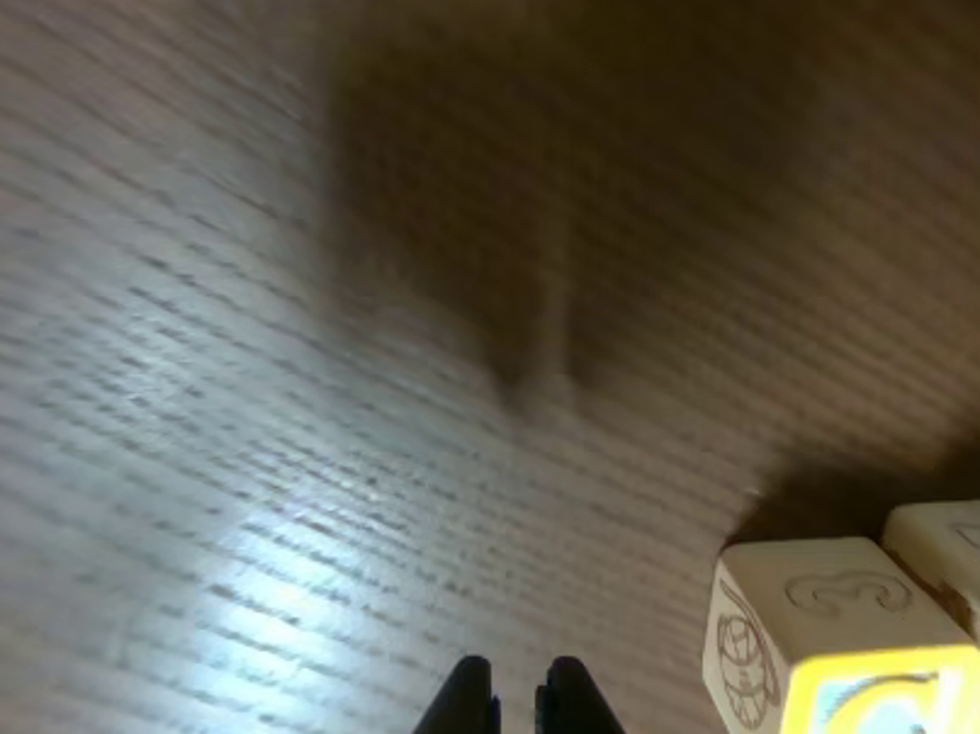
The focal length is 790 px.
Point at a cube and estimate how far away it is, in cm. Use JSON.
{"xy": [837, 664], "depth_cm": 11.1}
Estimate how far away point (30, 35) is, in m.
0.10
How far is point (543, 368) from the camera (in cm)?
12.0
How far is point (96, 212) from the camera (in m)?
0.10
